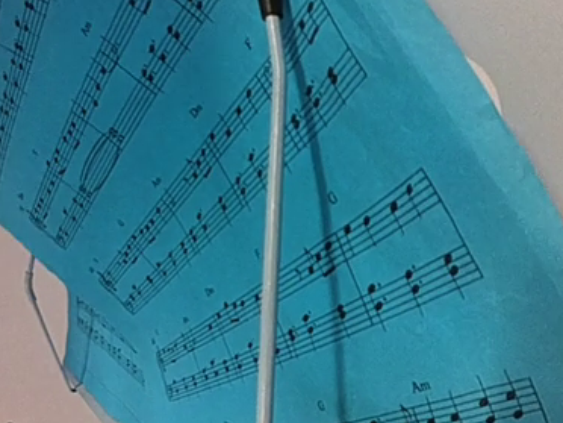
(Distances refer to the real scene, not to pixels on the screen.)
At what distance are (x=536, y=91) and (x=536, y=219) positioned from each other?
0.064 feet

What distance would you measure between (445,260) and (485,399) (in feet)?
0.087

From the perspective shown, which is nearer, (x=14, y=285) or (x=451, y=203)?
(x=451, y=203)

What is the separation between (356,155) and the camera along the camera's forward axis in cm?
9.9

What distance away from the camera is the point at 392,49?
85mm

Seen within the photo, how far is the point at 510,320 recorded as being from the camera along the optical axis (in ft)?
0.259

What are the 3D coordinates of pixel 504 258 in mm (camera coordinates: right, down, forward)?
(36, 7, 79)

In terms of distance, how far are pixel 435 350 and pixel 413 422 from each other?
18mm

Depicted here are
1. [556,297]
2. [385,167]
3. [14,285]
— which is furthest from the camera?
[14,285]

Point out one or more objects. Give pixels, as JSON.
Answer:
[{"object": "retainer wire", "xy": [268, 232]}]

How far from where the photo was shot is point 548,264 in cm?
7.3

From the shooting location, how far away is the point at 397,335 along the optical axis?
9.9cm

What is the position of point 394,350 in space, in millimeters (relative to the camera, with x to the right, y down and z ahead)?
(23, 28, 100)

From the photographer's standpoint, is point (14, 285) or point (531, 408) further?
point (14, 285)

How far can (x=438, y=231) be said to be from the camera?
0.089 m

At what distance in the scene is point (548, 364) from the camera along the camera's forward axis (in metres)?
0.075

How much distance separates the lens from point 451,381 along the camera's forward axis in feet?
0.296

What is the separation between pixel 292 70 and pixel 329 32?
13 millimetres
